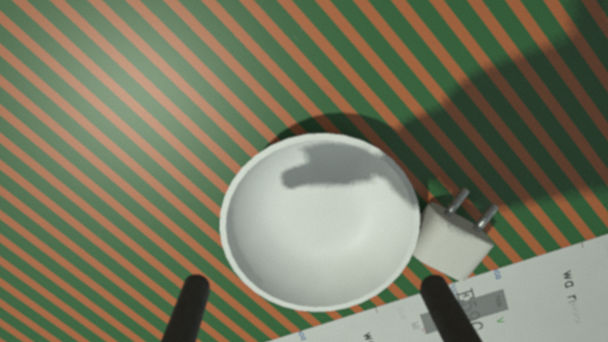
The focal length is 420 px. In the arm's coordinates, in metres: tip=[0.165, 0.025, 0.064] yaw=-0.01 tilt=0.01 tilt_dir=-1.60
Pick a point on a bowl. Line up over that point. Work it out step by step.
Bowl: pixel (320, 222)
Going straight down, the gripper lands at: (305, 196)
Offset right in the image ≈ 0.008 m
Offset up in the image ≈ -0.016 m
Image right, in the arm's axes = (cos(yaw), sin(yaw)) = (cos(-0.01), sin(-0.01)) = (1.000, -0.010)
Image up, in the arm's axes = (-sin(yaw), cos(yaw)) = (0.010, 1.000)
Move = offset right × image right + offset up × image up = 0.008 × (1.000, -0.010) + (-0.016) × (0.010, 1.000) = (0.008, -0.016) m
New position = tip + move = (0.165, 0.025) + (0.008, -0.016) = (0.173, 0.009) m
Distance to move = √(0.008² + (-0.016)²) = 0.018 m
Already lined up (within 0.02 m)? 0.018 < 0.02, so yes
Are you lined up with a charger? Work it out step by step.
Charger: pixel (452, 238)
Going straight down, the gripper lands at: (305, 196)
Offset right in the image ≈ 0.074 m
Offset up in the image ≈ -0.013 m
Image right, in the arm's axes = (cos(yaw), sin(yaw)) = (cos(-0.01), sin(-0.01)) = (1.000, -0.010)
Image up, in the arm's axes = (-sin(yaw), cos(yaw)) = (0.010, 1.000)
Move = offset right × image right + offset up × image up = 0.074 × (1.000, -0.010) + (-0.013) × (0.010, 1.000) = (0.074, -0.014) m
New position = tip + move = (0.165, 0.025) + (0.074, -0.014) = (0.239, 0.011) m
Distance to move = √(0.074² + (-0.014)²) = 0.075 m
Lined up (within 0.02 m)? 0.075 ≥ 0.02, so no
